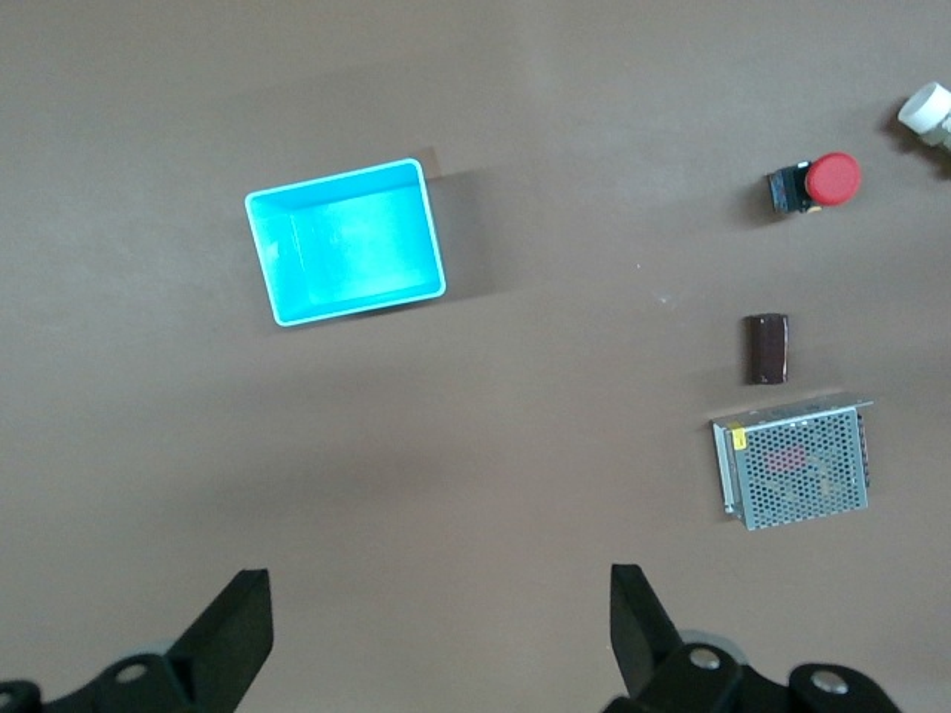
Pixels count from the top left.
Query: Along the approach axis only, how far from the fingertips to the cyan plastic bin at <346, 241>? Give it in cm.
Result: 37.2 centimeters
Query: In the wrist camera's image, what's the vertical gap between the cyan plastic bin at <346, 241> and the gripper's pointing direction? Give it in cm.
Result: Up by 14.1 centimeters
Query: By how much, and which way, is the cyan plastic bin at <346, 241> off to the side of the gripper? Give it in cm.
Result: Left by 11.1 centimeters
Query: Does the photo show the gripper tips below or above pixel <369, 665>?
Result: Above
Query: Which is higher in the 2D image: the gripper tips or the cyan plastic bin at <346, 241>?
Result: The cyan plastic bin at <346, 241>
